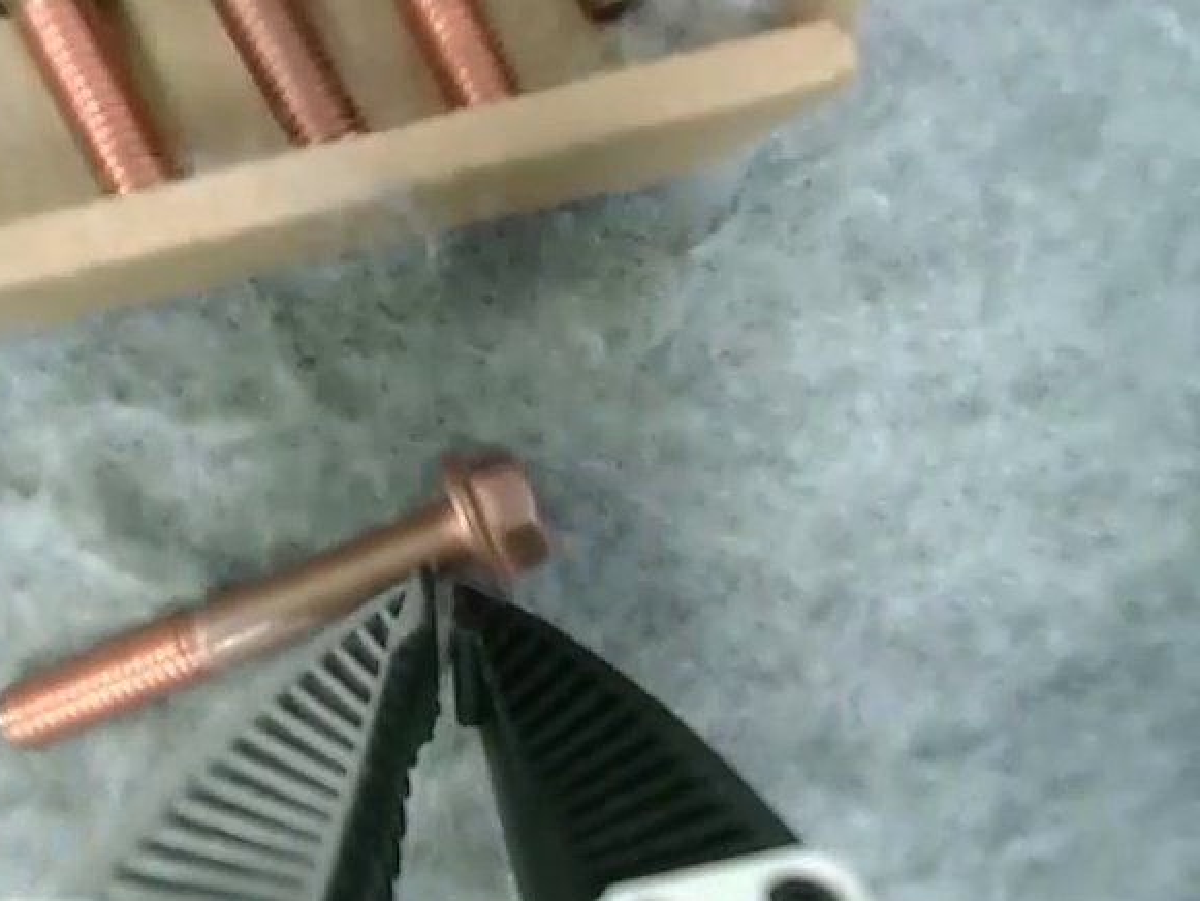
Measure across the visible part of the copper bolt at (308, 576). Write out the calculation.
Physical span ≈ 7.1 cm
Edge pixels: (14, 682), (534, 496)
Span in the image = √((534 - 14)² + (682 - 496)²) = 552 px
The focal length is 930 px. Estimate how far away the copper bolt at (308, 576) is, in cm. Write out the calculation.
Distance = focal length × physical span / span in the image = 930 × 7.1 / 552 = 12.0 cm
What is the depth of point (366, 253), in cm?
12.2
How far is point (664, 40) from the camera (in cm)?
12.1
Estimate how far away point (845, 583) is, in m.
0.13
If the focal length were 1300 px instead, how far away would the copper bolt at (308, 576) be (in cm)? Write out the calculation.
Distance = focal length × physical span / span in the image = 1300 × 7.1 / 552 = 16.7 cm
